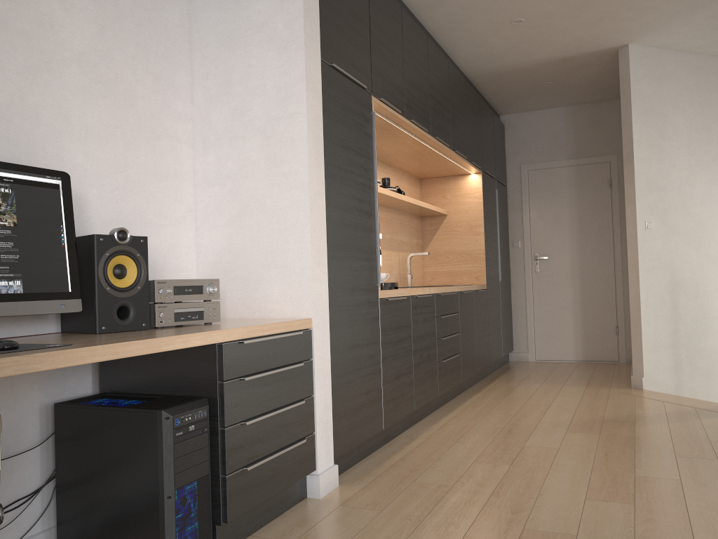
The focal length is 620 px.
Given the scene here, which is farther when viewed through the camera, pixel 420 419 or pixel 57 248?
pixel 420 419

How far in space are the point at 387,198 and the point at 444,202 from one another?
54.4 inches

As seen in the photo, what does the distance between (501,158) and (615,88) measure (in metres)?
1.27

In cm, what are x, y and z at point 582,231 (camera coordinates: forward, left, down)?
(651, -234, -40)

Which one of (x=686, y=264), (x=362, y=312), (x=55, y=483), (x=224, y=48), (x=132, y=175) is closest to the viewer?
(x=55, y=483)

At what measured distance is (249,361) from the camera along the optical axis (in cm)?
219

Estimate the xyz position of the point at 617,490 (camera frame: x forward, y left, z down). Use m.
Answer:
(2.57, -1.07, 0.91)

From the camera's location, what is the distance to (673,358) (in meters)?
4.92

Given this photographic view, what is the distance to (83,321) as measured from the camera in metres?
2.07

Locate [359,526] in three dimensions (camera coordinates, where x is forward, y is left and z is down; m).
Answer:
(2.27, 0.00, 0.94)

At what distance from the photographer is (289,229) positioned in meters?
2.67

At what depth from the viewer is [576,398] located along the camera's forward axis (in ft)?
14.9

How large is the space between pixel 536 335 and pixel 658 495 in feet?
14.0

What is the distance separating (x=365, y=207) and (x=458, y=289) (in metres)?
1.82

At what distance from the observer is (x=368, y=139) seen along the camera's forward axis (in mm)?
3261

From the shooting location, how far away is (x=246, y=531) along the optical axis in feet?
7.22

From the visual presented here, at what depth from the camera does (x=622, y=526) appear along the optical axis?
86.4 inches

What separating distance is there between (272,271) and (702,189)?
160 inches

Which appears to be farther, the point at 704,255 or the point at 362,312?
the point at 704,255

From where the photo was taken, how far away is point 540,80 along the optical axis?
570 cm

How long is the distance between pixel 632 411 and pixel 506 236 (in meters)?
2.94

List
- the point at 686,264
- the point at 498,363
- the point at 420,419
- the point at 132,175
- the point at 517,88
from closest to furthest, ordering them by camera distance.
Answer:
the point at 132,175, the point at 420,419, the point at 686,264, the point at 517,88, the point at 498,363

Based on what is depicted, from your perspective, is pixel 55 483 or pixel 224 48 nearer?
pixel 55 483
